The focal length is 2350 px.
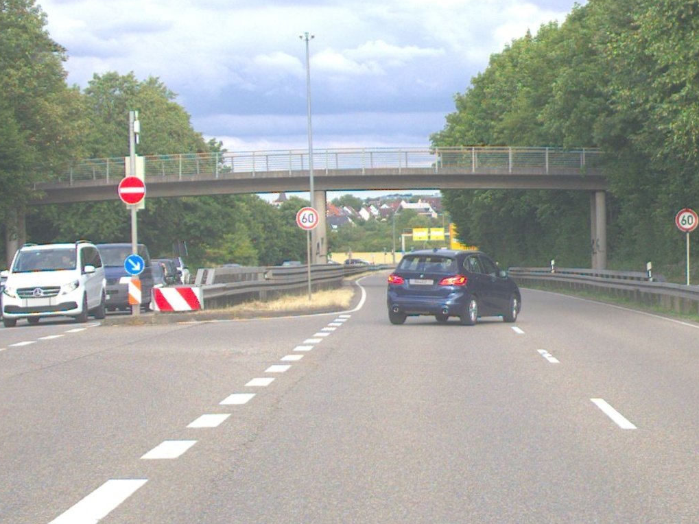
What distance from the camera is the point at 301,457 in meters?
17.2

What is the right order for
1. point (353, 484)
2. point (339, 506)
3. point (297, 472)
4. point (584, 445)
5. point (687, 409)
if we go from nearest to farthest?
point (339, 506)
point (353, 484)
point (297, 472)
point (584, 445)
point (687, 409)

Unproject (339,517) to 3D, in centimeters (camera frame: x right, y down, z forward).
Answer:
(-6, 143, 1324)

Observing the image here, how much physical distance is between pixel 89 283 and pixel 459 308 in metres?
11.1

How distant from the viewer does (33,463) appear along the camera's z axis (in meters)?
16.8

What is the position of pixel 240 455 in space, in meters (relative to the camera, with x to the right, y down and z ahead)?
(-0.80, 1.42, 17.36)

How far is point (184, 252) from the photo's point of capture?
163ft

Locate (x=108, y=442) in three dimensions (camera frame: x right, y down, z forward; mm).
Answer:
(-1921, 1423, 18779)

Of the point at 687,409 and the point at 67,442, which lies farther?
the point at 687,409

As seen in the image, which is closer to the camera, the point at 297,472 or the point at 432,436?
the point at 297,472

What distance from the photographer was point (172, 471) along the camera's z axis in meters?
16.1

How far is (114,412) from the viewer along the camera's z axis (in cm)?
2206

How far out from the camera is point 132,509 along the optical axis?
13735 millimetres

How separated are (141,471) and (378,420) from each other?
4840mm

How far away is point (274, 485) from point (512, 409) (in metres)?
7.16

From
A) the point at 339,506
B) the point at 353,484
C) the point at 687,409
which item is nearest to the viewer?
the point at 339,506

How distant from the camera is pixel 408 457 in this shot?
55.9 ft

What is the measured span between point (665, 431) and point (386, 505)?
635cm

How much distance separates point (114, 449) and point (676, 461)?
4336 millimetres

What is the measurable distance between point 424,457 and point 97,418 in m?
5.06

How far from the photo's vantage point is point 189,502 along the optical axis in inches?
556

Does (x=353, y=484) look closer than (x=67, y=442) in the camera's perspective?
Yes

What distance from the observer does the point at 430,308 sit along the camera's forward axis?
156ft
